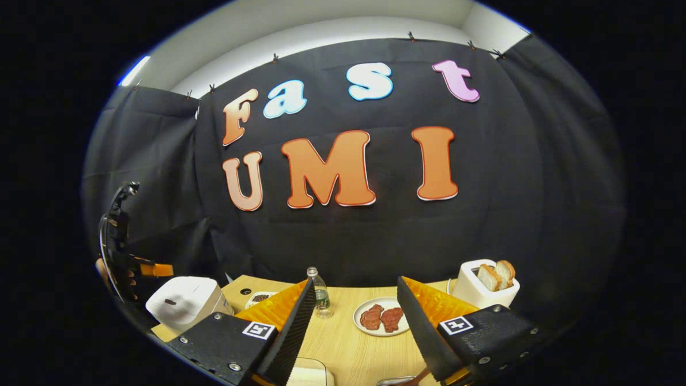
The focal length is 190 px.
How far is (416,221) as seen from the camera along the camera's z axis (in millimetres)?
626

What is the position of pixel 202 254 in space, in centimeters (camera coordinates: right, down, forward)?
(-90.4, 42.8, 86.1)

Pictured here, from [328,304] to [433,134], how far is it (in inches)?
29.22

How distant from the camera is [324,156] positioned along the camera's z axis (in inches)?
27.11

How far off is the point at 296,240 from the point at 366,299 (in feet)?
1.328

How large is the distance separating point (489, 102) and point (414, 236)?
2.386 feet

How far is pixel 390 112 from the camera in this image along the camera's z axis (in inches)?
24.10

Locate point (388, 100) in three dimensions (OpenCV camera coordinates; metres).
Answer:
(0.170, -0.401, 0.608)

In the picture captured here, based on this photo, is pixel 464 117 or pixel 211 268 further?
pixel 211 268

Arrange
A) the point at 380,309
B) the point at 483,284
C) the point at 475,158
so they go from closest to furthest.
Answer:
the point at 483,284
the point at 380,309
the point at 475,158

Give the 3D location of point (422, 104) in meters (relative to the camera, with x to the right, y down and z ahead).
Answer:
(0.296, -0.387, 0.580)

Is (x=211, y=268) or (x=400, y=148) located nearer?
(x=400, y=148)

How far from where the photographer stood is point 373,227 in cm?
66.8

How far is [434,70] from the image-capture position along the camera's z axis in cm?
54.5

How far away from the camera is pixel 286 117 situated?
2.331 ft

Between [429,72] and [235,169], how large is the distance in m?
1.017

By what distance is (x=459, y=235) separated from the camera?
0.585 m

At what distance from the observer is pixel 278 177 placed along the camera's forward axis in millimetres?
745

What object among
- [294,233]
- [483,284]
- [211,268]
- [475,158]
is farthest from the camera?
[211,268]

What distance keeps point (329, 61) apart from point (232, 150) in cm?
68.2

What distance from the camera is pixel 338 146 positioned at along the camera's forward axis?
669 mm

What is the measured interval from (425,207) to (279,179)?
1.936 feet

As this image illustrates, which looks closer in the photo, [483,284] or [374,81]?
[483,284]
